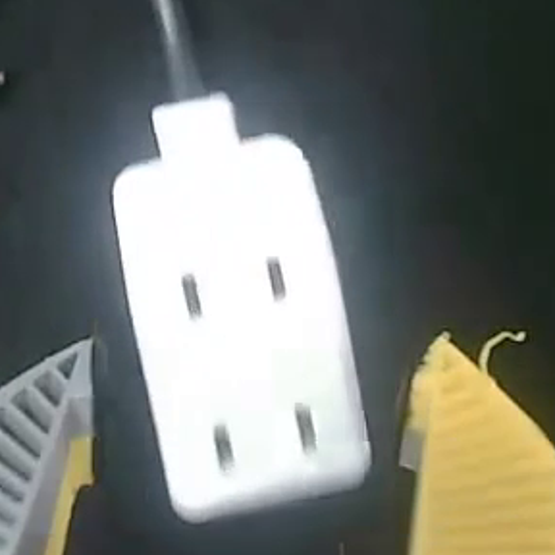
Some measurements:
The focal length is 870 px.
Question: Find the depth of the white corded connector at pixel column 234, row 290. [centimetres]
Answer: The depth is 12.0 cm.

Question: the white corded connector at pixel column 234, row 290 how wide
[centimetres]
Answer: Best guess: 2.9 cm.

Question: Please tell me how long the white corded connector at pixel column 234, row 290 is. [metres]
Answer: 0.058 m.

